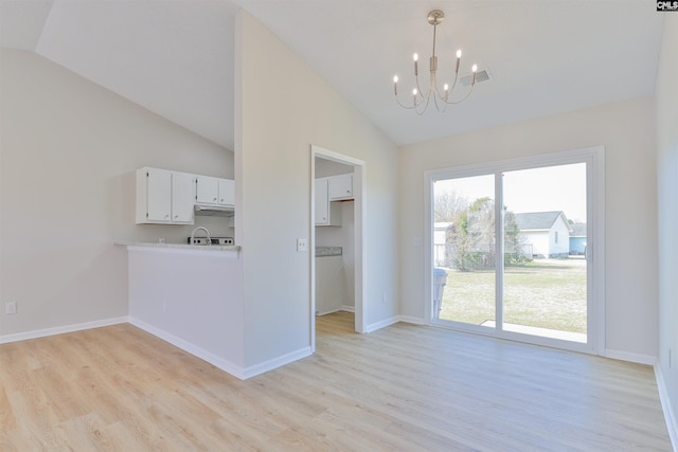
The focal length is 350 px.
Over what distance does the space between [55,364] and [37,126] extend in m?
2.74

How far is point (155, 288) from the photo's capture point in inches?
161

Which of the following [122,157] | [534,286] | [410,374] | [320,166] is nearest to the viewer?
[410,374]

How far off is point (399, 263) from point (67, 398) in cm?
361

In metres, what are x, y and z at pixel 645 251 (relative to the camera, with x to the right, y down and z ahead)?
(2.70, 0.22, 3.04)

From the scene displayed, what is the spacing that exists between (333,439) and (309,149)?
247cm

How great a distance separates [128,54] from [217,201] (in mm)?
2112

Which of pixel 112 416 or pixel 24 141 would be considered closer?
pixel 112 416

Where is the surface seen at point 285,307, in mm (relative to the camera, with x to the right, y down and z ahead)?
(-489, 745, 3154)

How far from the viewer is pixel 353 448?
188 cm

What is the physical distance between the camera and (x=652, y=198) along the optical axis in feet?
9.88

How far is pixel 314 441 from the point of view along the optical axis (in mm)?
1946

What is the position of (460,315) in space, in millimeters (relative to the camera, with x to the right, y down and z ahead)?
(1480, 1099, 4215)

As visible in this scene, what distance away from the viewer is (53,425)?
6.95 feet

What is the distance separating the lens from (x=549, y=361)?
10.4 ft

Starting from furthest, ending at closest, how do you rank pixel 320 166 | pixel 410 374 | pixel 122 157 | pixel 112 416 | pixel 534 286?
pixel 320 166 → pixel 122 157 → pixel 534 286 → pixel 410 374 → pixel 112 416

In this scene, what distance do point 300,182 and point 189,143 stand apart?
9.43 ft

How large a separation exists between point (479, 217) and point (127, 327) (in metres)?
4.59

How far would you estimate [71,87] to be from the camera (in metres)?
4.27

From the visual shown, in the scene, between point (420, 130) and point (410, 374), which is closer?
point (410, 374)

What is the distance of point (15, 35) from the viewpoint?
364 centimetres

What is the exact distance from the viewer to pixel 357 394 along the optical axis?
2516 mm

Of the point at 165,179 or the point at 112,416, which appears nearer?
the point at 112,416
